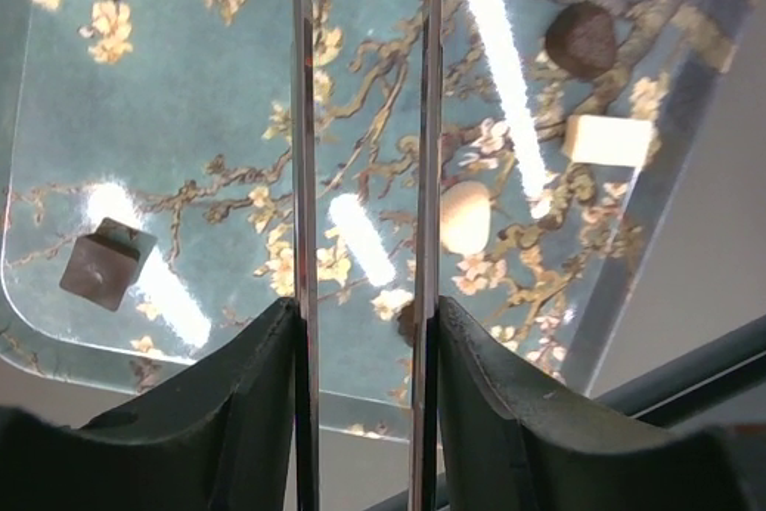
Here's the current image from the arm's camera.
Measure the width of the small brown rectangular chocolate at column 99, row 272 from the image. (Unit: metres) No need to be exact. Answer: The small brown rectangular chocolate at column 99, row 272: about 0.03m.
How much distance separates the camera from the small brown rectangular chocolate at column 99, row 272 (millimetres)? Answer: Looks like 249mm.
